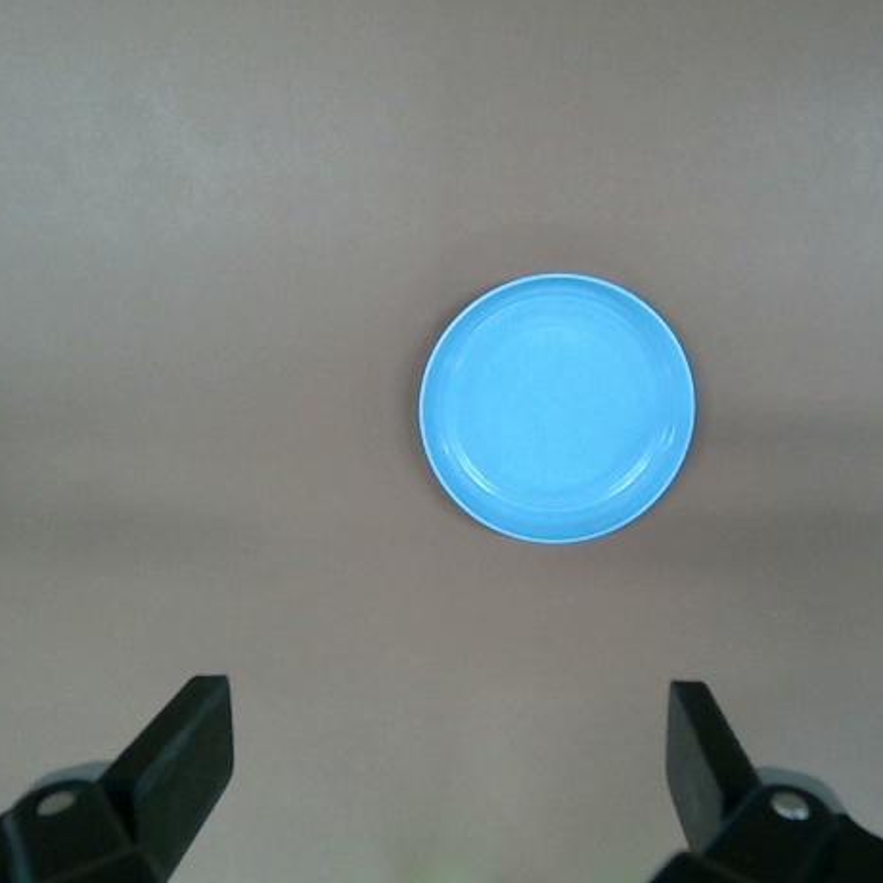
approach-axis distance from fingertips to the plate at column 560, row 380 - 0.385 meters
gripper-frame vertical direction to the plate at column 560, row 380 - up
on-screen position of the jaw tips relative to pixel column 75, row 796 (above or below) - above
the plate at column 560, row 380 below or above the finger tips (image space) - above
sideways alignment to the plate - 0.053 meters right
